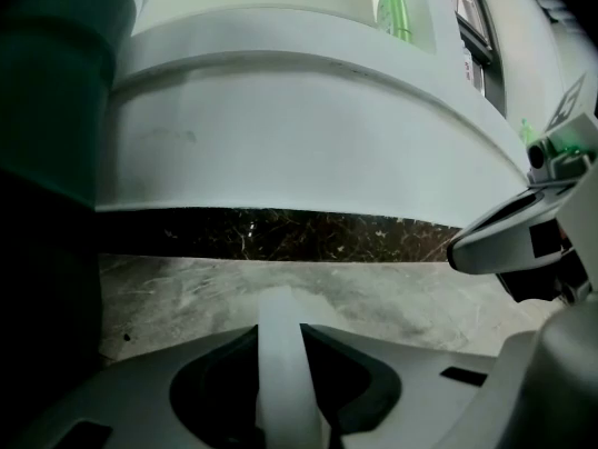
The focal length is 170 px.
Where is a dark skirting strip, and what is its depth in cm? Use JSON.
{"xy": [289, 235], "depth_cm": 27.5}
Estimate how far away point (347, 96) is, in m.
0.19
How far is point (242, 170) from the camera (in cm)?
24.0
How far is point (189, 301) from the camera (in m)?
0.20
